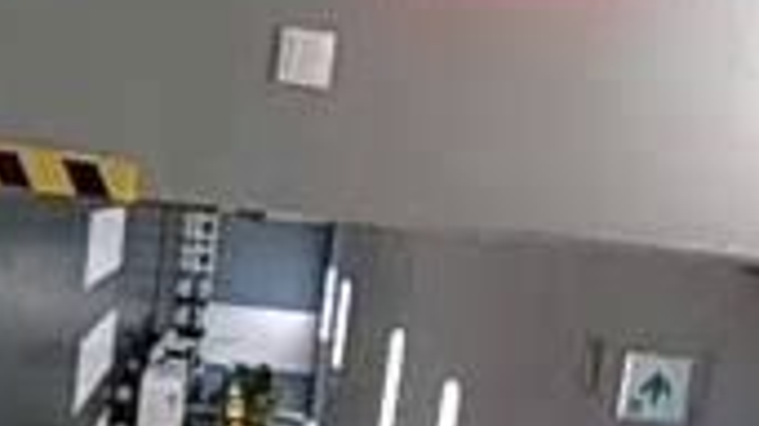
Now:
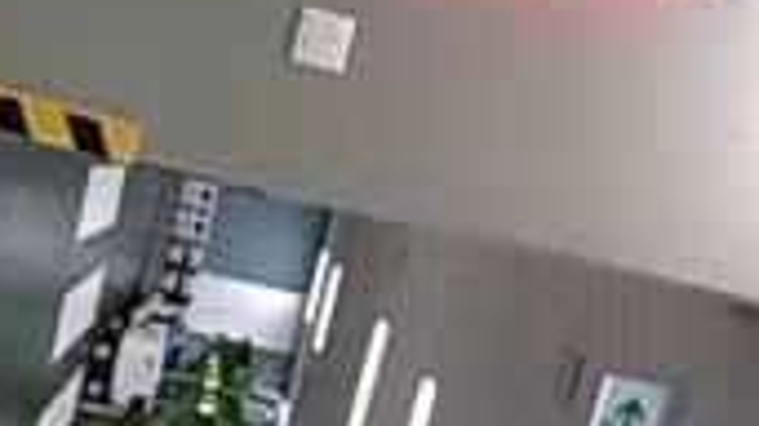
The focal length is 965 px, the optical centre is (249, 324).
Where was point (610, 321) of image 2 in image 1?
[624, 300]
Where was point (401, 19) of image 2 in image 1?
[379, 29]
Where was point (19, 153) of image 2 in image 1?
[21, 207]
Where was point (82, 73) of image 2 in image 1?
[74, 119]
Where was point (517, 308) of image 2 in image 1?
[530, 299]
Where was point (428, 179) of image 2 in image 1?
[425, 181]
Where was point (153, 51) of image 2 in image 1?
[141, 89]
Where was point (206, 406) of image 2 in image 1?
out of view
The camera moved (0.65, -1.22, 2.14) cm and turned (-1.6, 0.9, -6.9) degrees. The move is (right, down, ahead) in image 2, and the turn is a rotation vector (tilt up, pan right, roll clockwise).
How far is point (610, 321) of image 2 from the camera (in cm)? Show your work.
Match in image 1: (624, 300)
Lens distortion: small
With the camera's turn undone = (624, 300) rotated by (1.6, -0.9, 6.9) degrees = (609, 317)
Shift in y = 317 − 321 = -4 px, too small to triangulate
Estimated depth ≈ 404.4 cm
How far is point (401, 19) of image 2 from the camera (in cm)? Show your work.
Match in image 1: (379, 29)
Lens distortion: small
With the camera's turn undone = (379, 29) rotated by (1.6, -0.9, 6.9) degrees = (401, 17)
Shift in y = 17 − 19 = -2 px, too small to triangulate
Estimated depth ≈ 216.9 cm
